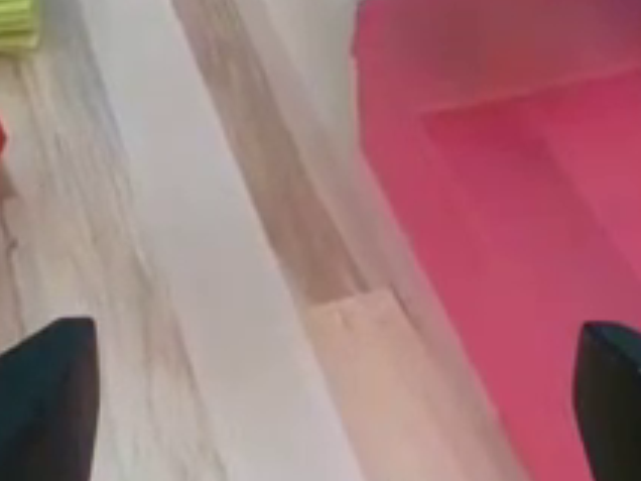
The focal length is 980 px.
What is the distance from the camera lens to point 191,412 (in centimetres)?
34.6

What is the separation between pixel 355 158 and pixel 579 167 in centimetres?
9.7

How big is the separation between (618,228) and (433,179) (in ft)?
0.325

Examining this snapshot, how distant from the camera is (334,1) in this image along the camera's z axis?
0.486 metres

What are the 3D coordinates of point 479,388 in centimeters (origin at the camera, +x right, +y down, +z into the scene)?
(5.6, 5.2, 35.8)

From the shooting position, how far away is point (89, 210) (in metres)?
0.397

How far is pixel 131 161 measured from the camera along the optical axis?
414 millimetres

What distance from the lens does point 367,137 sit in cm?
40.6

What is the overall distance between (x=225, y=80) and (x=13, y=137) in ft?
0.325

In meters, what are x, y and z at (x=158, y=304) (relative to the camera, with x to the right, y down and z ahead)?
(-0.062, 0.024, 0.372)

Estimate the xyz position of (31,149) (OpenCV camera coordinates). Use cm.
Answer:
(-12.6, -3.9, 41.4)

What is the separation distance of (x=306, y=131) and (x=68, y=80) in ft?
0.373

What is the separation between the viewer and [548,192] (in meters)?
0.422

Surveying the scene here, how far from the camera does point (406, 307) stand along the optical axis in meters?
0.377

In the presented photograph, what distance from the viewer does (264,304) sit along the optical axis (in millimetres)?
375

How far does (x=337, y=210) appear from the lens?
0.404 meters

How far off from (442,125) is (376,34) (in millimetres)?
67

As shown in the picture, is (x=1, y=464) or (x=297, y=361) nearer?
(x=1, y=464)

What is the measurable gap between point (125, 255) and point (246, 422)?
86 mm
